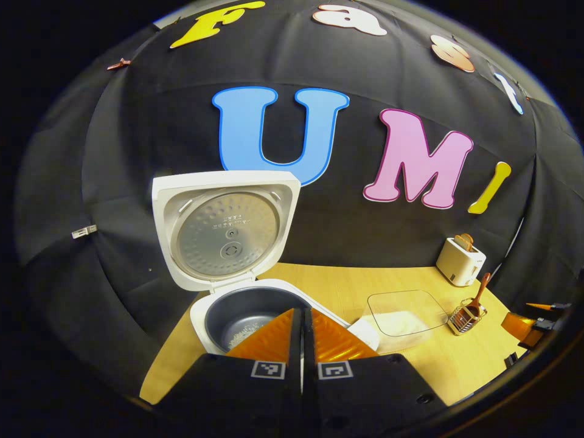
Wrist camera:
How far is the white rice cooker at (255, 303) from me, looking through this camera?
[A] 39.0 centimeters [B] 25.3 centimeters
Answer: [A]
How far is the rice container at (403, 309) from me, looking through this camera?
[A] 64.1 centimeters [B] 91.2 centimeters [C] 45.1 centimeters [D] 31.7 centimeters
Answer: [C]
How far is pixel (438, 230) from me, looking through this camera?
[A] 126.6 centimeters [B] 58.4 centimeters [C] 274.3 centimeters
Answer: [B]
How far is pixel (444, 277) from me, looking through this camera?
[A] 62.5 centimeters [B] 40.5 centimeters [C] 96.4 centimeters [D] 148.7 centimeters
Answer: [A]
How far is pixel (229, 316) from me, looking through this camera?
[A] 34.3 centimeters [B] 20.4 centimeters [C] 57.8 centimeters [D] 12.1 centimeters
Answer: [A]
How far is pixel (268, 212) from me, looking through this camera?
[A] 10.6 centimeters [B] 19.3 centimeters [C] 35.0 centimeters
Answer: [C]
